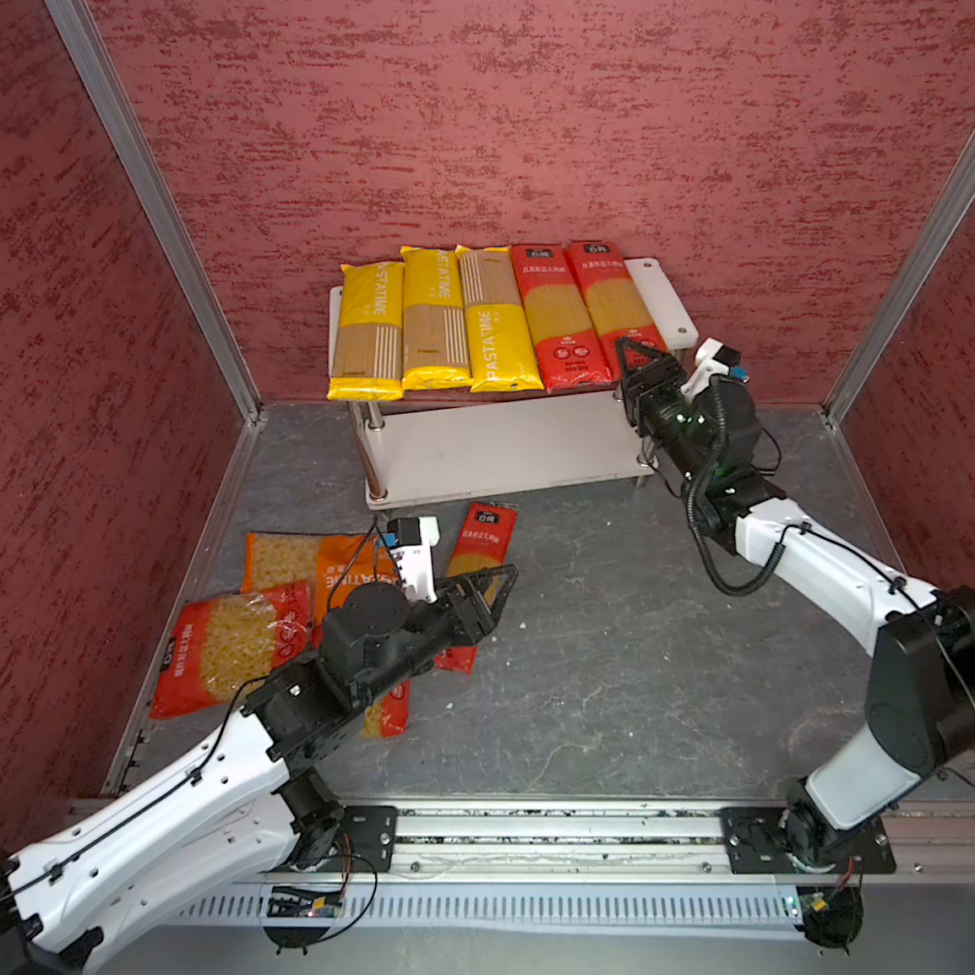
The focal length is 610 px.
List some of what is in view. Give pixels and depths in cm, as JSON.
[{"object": "clear labelled spaghetti bag", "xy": [569, 347], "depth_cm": 78.3}, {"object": "aluminium rail front", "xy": [433, 841], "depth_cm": 76.7}]
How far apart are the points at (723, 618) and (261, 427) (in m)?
0.929
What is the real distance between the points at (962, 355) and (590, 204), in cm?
61.0
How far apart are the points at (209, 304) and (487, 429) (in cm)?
52.9
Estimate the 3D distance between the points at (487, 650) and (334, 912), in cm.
35.9
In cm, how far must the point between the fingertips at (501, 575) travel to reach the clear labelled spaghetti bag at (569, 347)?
30.0
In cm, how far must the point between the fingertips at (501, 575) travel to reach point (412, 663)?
15.3
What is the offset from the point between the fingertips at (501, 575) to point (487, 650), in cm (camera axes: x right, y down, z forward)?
-2.5, 14.9, 20.1
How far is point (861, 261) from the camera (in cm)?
101.9
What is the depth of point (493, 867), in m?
0.744
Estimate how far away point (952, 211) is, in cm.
93.2
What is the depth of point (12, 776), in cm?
67.6
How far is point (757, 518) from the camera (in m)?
0.611
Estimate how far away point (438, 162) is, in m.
0.882
